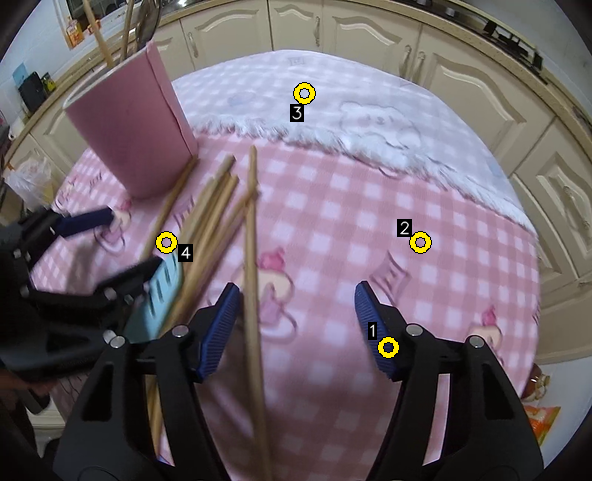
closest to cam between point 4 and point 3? point 4
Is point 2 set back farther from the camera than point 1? yep
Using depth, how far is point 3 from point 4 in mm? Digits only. 194
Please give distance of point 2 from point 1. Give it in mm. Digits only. 86
